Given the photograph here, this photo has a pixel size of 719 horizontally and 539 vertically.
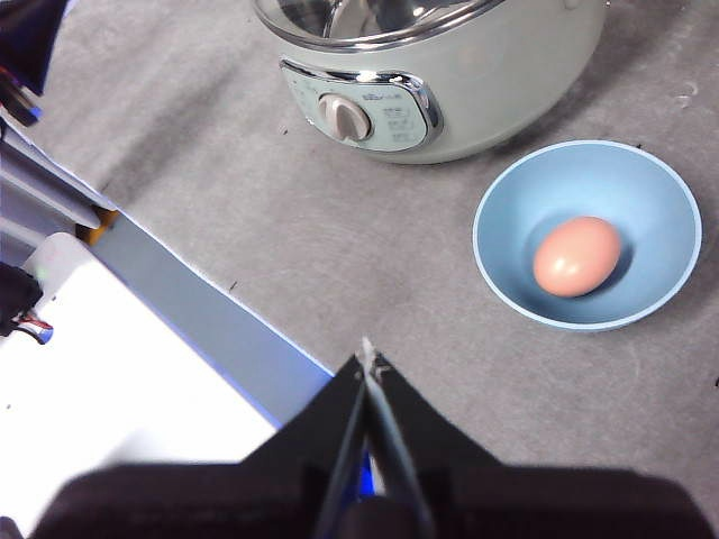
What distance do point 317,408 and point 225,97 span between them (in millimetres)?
504

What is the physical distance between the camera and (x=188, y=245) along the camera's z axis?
18.48 inches

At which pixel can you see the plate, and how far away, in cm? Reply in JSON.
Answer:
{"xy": [506, 225], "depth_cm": 33.6}

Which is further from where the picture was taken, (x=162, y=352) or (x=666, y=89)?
(x=162, y=352)

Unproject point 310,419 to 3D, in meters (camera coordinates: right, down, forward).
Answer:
(-0.011, 0.028, 0.093)

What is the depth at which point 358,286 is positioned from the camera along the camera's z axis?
1.285 feet

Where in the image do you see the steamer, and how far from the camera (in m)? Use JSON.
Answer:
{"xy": [472, 79], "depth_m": 0.309}

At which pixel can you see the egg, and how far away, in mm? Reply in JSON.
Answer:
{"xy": [575, 256], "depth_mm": 305}

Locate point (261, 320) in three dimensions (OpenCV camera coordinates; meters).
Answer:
(-0.087, 0.043, 0.410)

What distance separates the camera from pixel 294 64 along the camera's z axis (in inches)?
13.07

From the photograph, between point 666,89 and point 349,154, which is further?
point 349,154

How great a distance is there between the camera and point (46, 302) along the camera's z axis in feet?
1.678

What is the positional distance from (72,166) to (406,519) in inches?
25.00

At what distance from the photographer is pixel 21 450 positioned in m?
0.449

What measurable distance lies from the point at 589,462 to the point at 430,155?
223 millimetres

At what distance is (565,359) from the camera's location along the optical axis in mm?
321

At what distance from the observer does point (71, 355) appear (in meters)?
0.473

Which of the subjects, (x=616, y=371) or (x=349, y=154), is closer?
(x=616, y=371)

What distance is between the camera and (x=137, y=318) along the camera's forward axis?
18.31 inches
